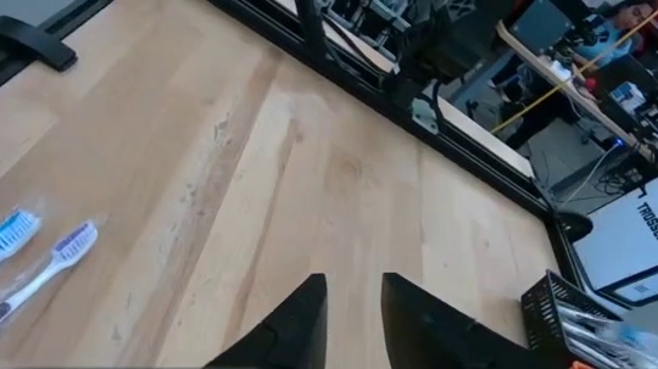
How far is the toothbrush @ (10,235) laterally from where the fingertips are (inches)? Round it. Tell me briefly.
8 in left, more or less.
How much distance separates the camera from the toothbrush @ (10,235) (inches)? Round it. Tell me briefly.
About 9 in.
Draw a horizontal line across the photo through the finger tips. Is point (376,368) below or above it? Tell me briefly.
In the photo, point (376,368) is below the finger tips.
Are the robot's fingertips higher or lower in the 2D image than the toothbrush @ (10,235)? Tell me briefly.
In the 2D image, the robot's fingertips appear lower than the toothbrush @ (10,235).
